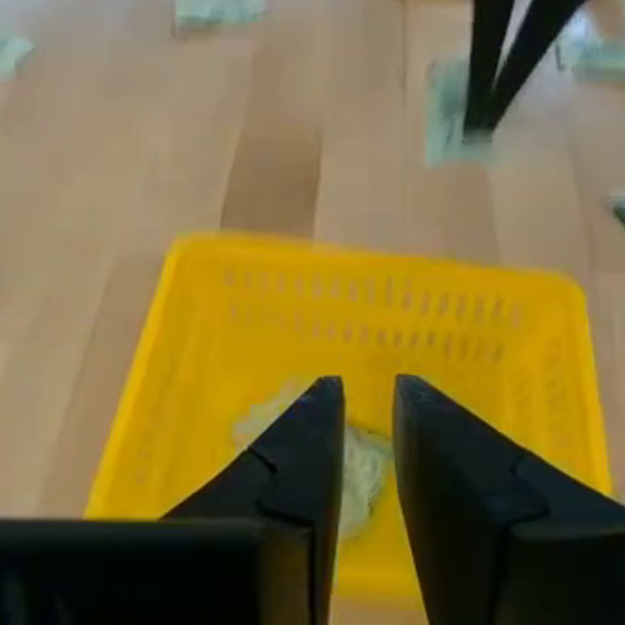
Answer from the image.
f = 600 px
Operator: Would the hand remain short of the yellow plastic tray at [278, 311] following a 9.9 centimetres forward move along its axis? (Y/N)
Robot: Y.
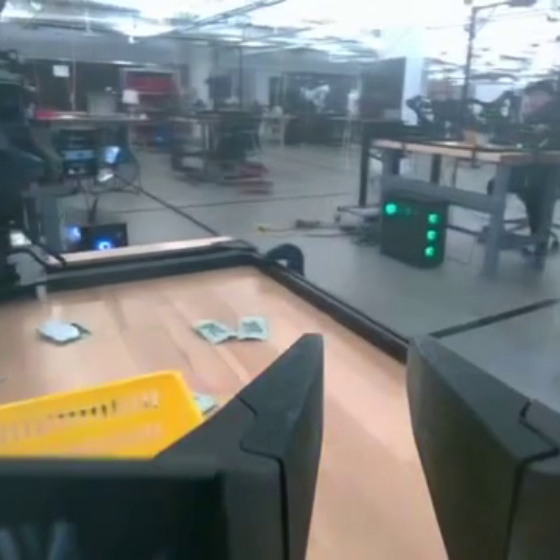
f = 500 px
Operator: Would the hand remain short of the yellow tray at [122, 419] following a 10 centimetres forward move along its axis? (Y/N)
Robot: Y.
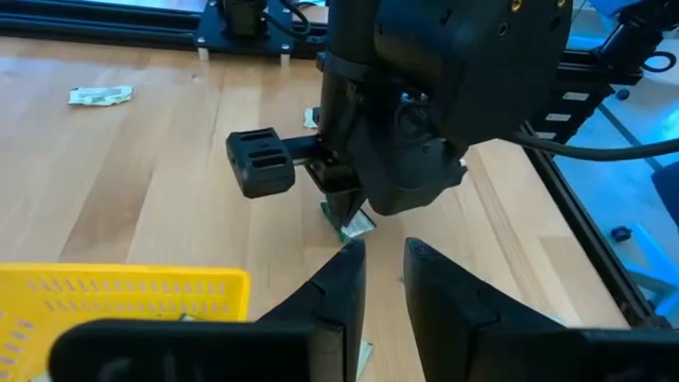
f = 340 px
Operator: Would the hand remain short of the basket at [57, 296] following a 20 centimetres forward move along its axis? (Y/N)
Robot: N.
